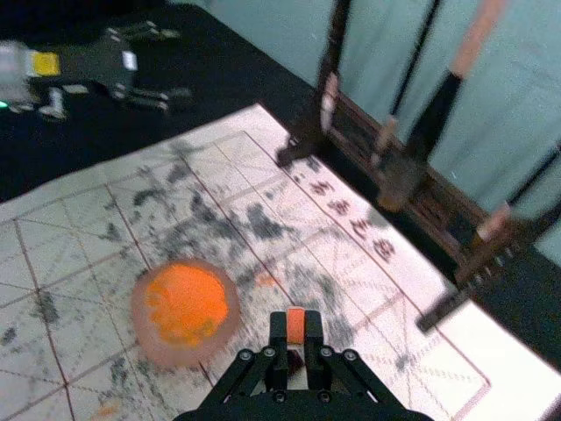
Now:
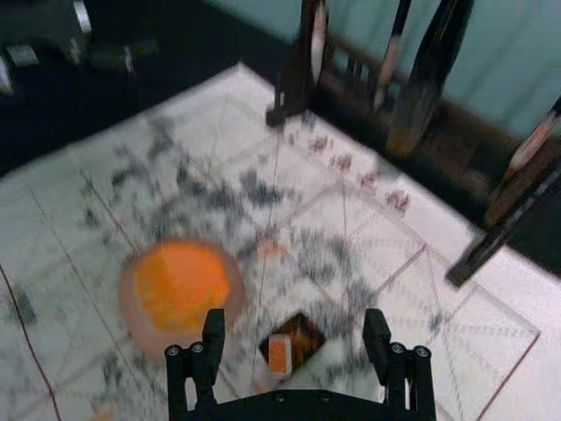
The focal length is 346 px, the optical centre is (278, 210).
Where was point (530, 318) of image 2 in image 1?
[482, 368]
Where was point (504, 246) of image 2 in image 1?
[468, 303]
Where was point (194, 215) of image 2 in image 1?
[203, 239]
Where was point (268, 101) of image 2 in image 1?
[279, 142]
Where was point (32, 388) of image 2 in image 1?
[50, 378]
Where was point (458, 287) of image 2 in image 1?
[424, 333]
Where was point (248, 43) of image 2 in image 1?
[268, 84]
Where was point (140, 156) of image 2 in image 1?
[160, 180]
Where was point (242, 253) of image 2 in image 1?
[241, 279]
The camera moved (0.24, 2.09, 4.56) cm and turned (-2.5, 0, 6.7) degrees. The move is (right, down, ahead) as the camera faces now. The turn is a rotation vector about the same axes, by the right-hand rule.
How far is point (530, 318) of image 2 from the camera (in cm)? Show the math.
Same point in image 1: (482, 368)
Lens distortion: small
Without the rotation = (482, 368) rotated by (2.5, 0, -6.7) degrees = (494, 326)
Shift in x = 494 - 530 = -36 px
Pixels from centre = 494 - 278 = 216 px
Depth = (focal length * move right - pixels from centre * move ahead) / shift = (346 * 0.24 - 216 * 4.56) / (-36) = (83.04 - 984.96) / (-36) = -901.92 / (-36) = 25.1 cm
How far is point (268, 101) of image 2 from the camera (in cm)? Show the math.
Same point in image 1: (279, 142)
Lens distortion: small
Without the rotation = (279, 142) rotated by (2.5, 0, -6.7) degrees = (270, 127)
Shift in y = 127 - 101 = 26 px
Pixels from centre = 127 - 210 = -83 px
Depth = (focal length * move down - pixels from centre * move ahead) / shift = (346 * 2.09 - (-83) * 4.56) / 26 = (723.14 - (-378.48)) / 26 = 1101.62 / 26 = 42.4 cm
